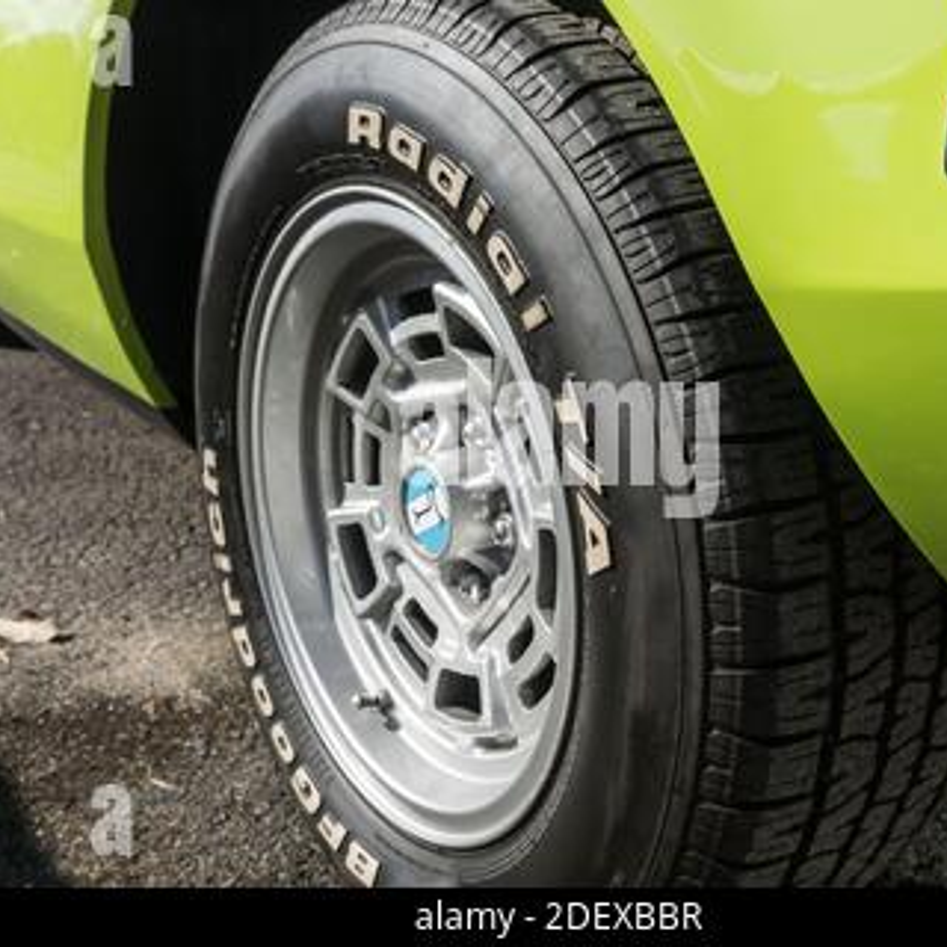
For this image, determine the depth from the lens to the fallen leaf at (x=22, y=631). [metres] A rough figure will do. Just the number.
1.91
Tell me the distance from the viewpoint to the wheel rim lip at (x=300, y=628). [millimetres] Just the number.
1701
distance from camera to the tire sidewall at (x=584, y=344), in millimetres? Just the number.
1318
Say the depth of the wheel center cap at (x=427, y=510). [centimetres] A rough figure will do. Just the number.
158
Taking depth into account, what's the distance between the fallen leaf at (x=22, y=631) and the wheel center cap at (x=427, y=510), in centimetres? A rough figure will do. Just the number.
48
